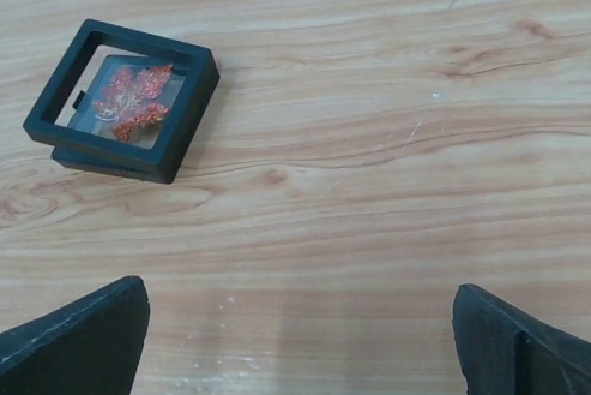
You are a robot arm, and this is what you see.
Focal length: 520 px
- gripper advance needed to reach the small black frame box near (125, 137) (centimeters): 11.0
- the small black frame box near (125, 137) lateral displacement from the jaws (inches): 3.5 to the left
